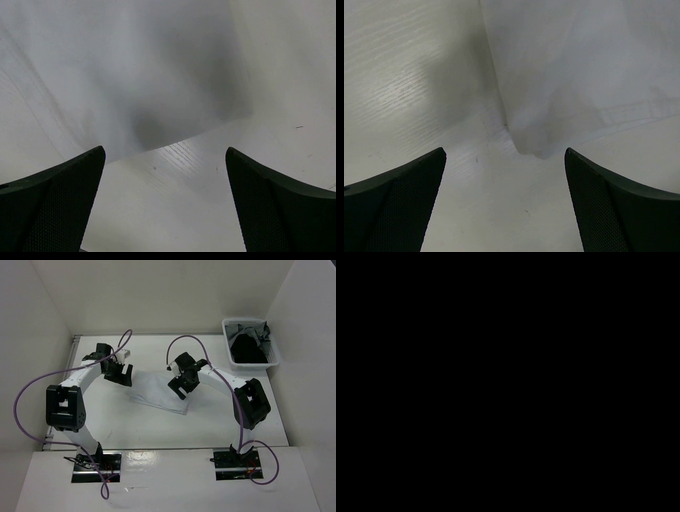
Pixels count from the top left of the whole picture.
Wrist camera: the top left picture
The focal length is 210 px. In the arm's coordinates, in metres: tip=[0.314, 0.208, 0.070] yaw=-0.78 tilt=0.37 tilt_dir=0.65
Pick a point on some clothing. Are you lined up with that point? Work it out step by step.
Clothing: at (131, 68)
Where the gripper would land: (163, 115)
Offset right in the image ≈ -0.026 m
Offset up in the image ≈ 0.046 m
Image right, in the arm's axes = (cos(yaw), sin(yaw)) = (cos(-0.78), sin(-0.78)) = (0.711, -0.703)
Image up, in the arm's axes = (-sin(yaw), cos(yaw)) = (0.703, 0.711)
Move = offset right * image right + offset up * image up = -0.026 * (0.711, -0.703) + 0.046 * (0.703, 0.711) = (0.014, 0.051) m
Target = tip + move = (0.314, 0.208) + (0.014, 0.051) = (0.328, 0.259) m
Length of the move = sqrt(0.014^2 + 0.051^2) = 0.053 m
Lined up (within 0.02 m)? 0.053 >= 0.02, so no
